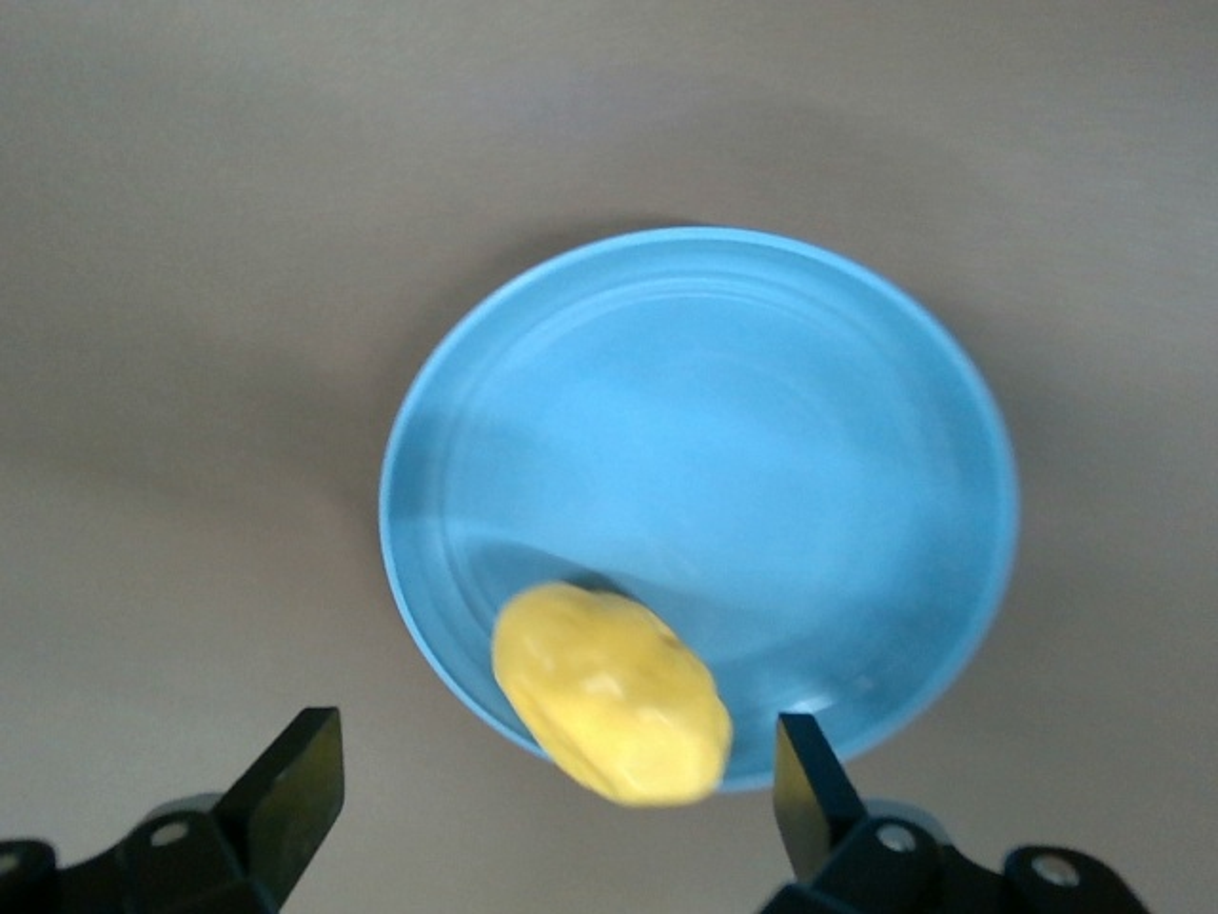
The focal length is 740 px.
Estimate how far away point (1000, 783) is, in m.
0.29
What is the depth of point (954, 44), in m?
0.20
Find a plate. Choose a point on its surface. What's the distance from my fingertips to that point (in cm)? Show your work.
Where the fingertips would meet: at (565, 728), depth ≈ 16.4 cm
Plate: at (708, 423), depth ≈ 23.8 cm
Ahead = object depth - fingertip depth = 23.8 - 16.4 = 7.4 cm
Right of the fingertips ≈ 4.1 cm
Down from the fingertips ≈ -7.1 cm
Straight-line distance = √(ahead² + right² + down²) = √(7.4² + 4.1² + (-7.1)²) = 11.0 cm
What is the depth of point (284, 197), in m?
0.23
